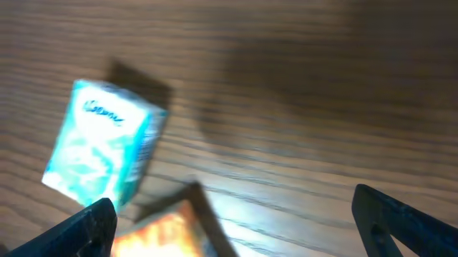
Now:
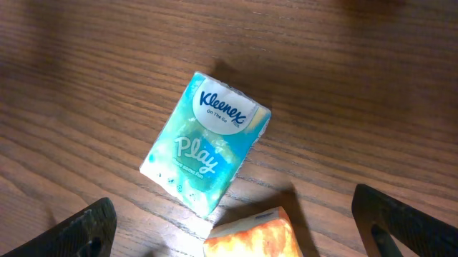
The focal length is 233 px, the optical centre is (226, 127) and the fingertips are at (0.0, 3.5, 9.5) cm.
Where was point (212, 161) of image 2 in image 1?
[102, 165]
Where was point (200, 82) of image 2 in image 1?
[79, 90]
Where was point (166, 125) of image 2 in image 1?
[58, 136]
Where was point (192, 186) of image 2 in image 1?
[89, 191]
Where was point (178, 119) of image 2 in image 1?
[66, 129]
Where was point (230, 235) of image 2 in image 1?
[130, 232]
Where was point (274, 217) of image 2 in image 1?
[168, 211]
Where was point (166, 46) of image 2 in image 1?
[66, 54]
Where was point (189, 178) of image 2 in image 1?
[86, 184]
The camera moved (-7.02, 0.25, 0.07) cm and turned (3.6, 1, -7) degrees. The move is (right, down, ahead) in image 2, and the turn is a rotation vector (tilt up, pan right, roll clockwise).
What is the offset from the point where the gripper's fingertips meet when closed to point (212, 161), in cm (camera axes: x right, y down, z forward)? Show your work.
Match in image 1: (102, 165)
Lens distortion: small
With the camera's turn undone = (102, 165) rotated by (-3.6, -1, 7) degrees = (91, 165)
Shift in x = 91 - 212 = -121 px
Pixels from centre = 91 - 226 = -135 px
Depth = (focal length * move right - pixels from centre * move ahead) / shift = (233 * (-7.02) - (-135) * 0.07) / (-121) = (-1635.66 - (-9.45)) / (-121) = -1626.21 / (-121) = 13.4 cm
Right of the camera = (x - centre x) * depth / focal length = (212 - 226) * 13.4 / 233 = -0.8 cm
Down from the camera = (y - centre y) * depth / focal length = (161 - 127) * 13.4 / 233 = 2.0 cm
From the fingertips = (right, down, depth) - fingertips = (-0.8, 2.0, 13.4) - (0.0, 3.5, 9.5) = (-0.8, -1.5, 3.9) cm
Between the fingers? no
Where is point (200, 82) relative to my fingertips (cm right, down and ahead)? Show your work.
Match in image 1: (79, 90)
Lens distortion: small
With the camera's turn undone = (79, 90) rotated by (-3.6, -1, 7) degrees = (80, 87)
Shift in x = 80 - 200 = -120 px
Pixels from centre = 80 - 226 = -146 px
Depth = (focal length * move right - pixels from centre * move ahead) / shift = (233 * (-7.02) - (-146) * 0.07) / (-120) = (-1635.66 - (-10.22)) / (-120) = -1625.44 / (-120) = 13.5 cm
Right of the camera = (x - centre x) * depth / focal length = (200 - 226) * 13.5 / 233 = -1.5 cm
Down from the camera = (y - centre y) * depth / focal length = (82 - 127) * 13.5 / 233 = -2.6 cm
From the fingertips = (right, down, depth) - fingertips = (-1.5, -2.6, 13.5) - (0.0, 3.5, 9.5) = (-1.5, -6.1, 4.0) cm
Between the fingers? no
